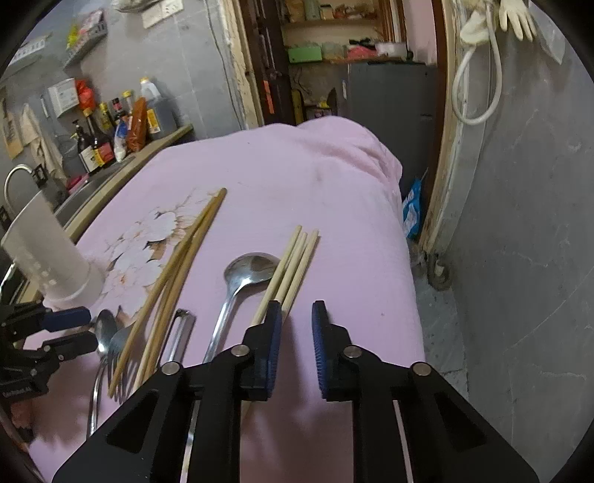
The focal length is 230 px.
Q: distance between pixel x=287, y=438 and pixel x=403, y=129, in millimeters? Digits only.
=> 1221
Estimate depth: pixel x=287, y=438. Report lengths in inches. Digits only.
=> 3.5
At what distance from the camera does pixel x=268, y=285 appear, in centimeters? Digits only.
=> 15.5
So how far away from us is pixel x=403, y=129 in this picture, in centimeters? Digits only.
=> 93.4
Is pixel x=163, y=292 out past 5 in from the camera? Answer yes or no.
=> Yes
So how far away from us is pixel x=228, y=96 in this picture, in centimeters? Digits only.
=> 61.9
